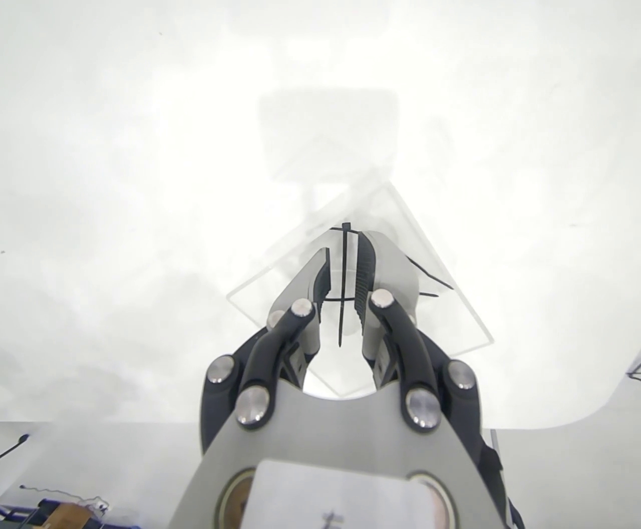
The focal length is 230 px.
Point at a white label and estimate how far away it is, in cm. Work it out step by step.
Pixel: (290, 495)
Edge pixels: (250, 494), (430, 494)
Apparent size = 430 - 250 = 180 px
Real size ≈ 3.7 cm
Depth = focal length × real size / apparent size = 230 × 3.7 / 180 = 4.7 cm
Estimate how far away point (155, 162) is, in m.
0.126
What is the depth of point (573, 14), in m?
0.084
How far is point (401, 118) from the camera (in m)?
0.105
